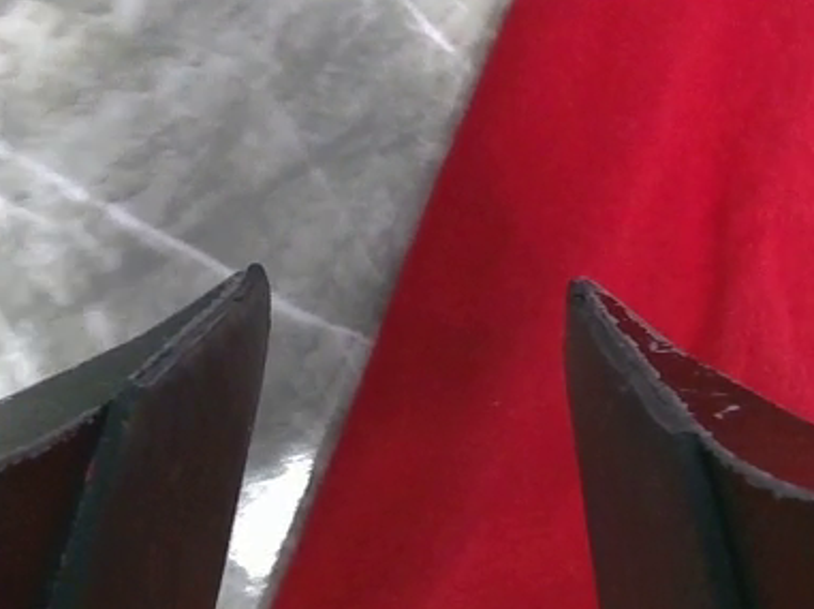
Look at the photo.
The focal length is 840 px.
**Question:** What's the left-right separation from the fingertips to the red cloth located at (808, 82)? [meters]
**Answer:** My estimate is 0.095 meters right.

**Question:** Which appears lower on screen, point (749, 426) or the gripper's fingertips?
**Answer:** In the 2D image, point (749, 426) appears lower than the gripper's fingertips.

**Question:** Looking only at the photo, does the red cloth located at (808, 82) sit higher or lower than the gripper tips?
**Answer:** The red cloth located at (808, 82) is higher in the photo.

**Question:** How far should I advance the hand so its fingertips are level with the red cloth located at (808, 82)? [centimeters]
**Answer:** About 7.3 centimeters.

